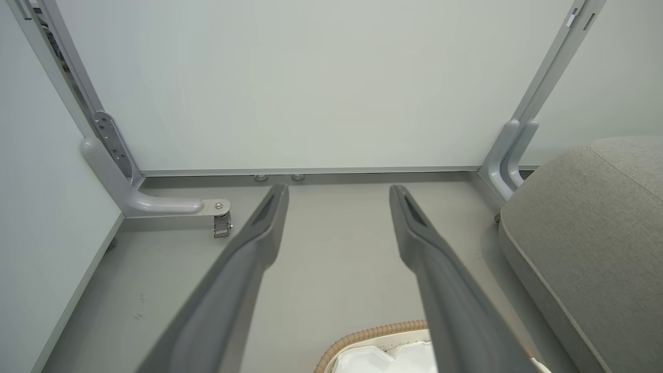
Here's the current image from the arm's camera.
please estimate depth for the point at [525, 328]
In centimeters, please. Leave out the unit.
53.1

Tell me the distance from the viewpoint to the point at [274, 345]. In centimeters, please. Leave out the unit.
48.0

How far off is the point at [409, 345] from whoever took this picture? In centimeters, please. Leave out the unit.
38.5

